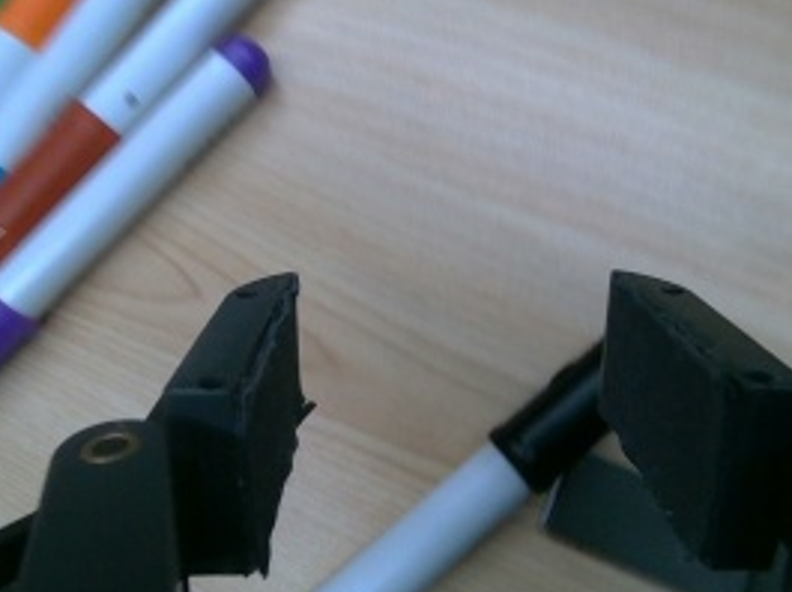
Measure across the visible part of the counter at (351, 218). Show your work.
Physical span: about 13.2 cm
Opposite edges: (253, 17), (466, 455)
Span in the image = sqrt((466 - 253)^2 + (455 - 17)^2) = 487 px
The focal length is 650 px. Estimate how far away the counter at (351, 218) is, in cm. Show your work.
Depth = focal length * physical span / span in the image = 650 * 13.2 / 487 = 17.6 cm
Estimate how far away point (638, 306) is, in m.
0.090
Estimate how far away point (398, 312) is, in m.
0.163
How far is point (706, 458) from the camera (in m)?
0.073
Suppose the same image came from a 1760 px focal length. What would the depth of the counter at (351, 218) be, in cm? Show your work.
Depth = focal length * physical span / span in the image = 1760 * 13.2 / 487 = 47.7 cm
